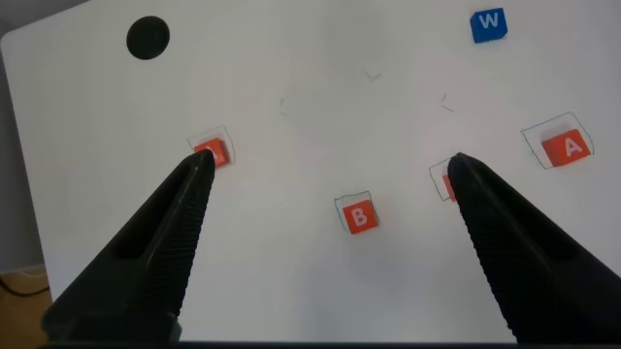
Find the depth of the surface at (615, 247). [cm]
31.5cm.
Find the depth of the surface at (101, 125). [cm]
39.0cm.
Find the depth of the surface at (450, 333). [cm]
32.1cm.
